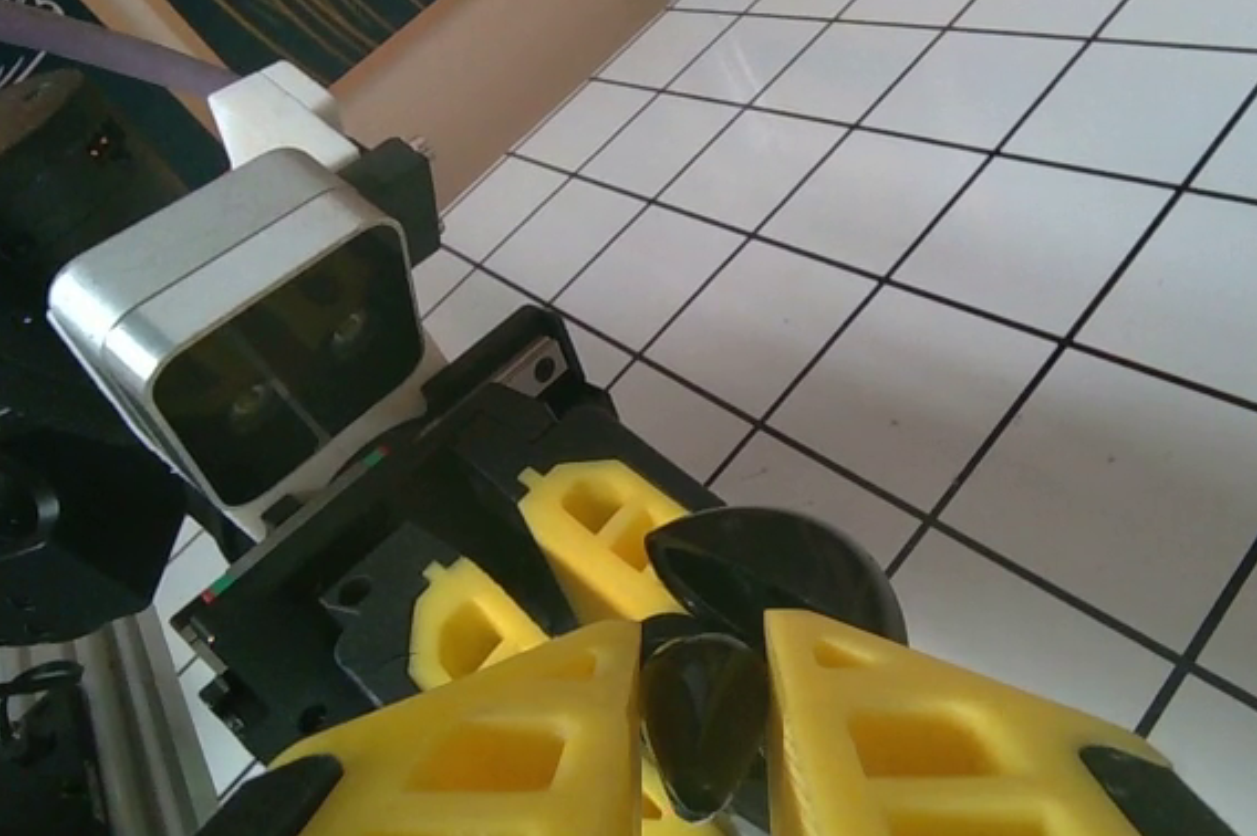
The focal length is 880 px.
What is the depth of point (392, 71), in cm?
73.1
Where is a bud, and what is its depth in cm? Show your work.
Location: (702, 719)
Edge pixels: (699, 634), (714, 814)
Size in pixels = sqrt((714 - 699)**2 + (814 - 634)**2) = 181 px
True size ~ 1.7 cm
Distance = focal length * true size / size in pixels = 880 * 1.7 / 181 = 8.3 cm
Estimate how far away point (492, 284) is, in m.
0.611
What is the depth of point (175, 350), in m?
0.107
